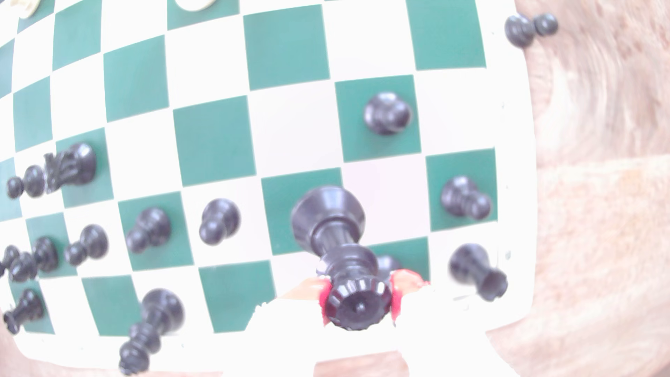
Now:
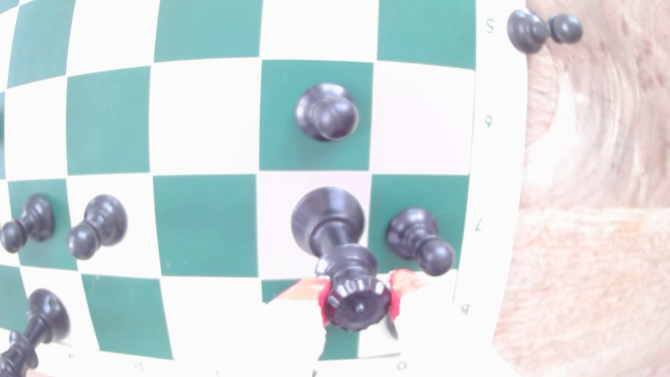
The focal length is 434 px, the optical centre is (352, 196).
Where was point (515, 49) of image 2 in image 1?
[513, 46]
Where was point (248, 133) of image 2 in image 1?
[331, 136]
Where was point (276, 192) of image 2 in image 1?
[359, 176]
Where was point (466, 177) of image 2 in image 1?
[492, 149]
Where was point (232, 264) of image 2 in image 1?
hidden
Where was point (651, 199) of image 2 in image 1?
[647, 148]
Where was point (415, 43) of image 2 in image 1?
[440, 55]
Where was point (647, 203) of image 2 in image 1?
[644, 152]
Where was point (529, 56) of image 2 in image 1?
[524, 49]
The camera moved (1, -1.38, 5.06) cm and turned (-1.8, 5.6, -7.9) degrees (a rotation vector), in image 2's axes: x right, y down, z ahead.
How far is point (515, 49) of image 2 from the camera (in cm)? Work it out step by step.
Same point in image 1: (513, 46)
Lens distortion: too large to triangulate
Depth ~ 14.1 cm
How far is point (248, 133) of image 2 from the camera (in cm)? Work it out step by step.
Same point in image 1: (331, 136)
Lens distortion: small
Corrected for the turn = (331, 136) rotated by (1.8, -5.6, 7.9) degrees = (298, 116)
Shift in x = 298 - 248 = 50 px
Pixels from centre = 298 - 352 = -54 px
Depth = (focal length * move right - pixels from centre * move ahead) / shift = (434 * 1 - (-54) * 5.06) / 50 = (434 - (-273.24)) / 50 = 707.24 / 50 = 14.1 cm
